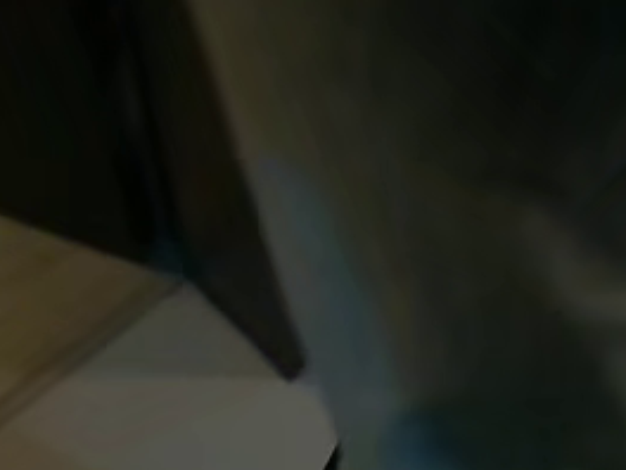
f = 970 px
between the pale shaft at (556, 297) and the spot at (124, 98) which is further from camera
The spot at (124, 98)

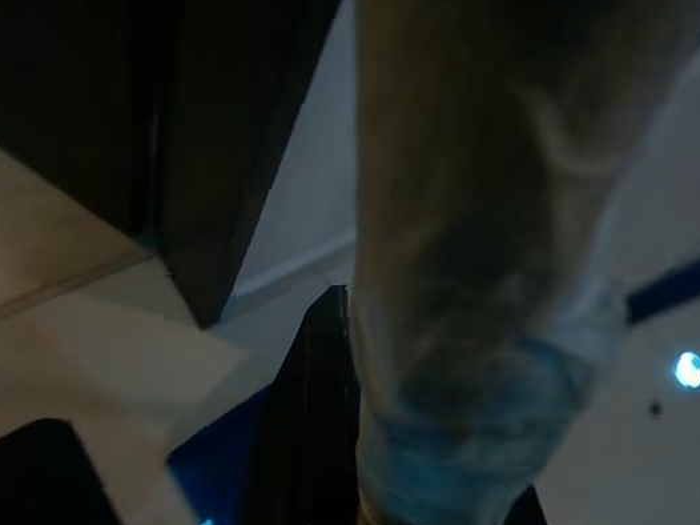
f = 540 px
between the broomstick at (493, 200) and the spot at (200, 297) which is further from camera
The spot at (200, 297)

